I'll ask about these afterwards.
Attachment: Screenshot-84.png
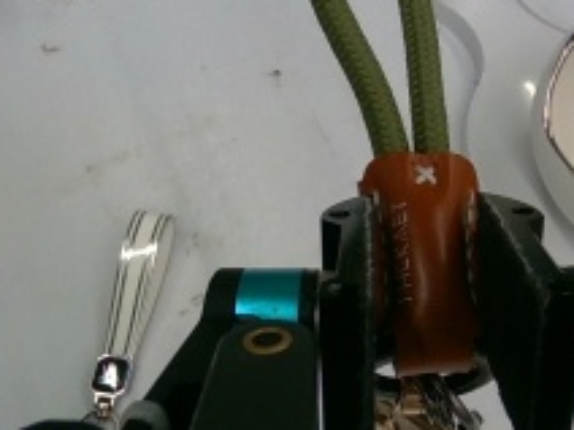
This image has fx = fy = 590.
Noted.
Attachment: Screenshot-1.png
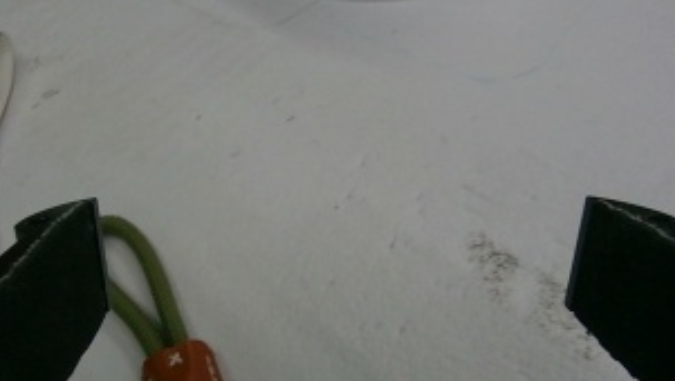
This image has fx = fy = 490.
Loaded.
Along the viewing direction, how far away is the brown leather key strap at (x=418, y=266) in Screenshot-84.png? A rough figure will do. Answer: About 94 mm.
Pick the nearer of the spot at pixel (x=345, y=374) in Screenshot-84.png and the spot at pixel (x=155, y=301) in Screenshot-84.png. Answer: The spot at pixel (x=345, y=374) in Screenshot-84.png is in front.
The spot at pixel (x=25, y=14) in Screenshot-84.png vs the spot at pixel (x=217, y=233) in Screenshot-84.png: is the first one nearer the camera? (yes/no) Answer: No
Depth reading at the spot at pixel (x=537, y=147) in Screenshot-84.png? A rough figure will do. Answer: The camera is 270 mm from the spot at pixel (x=537, y=147) in Screenshot-84.png.
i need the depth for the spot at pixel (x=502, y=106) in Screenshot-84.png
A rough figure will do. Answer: Approximately 325 mm.
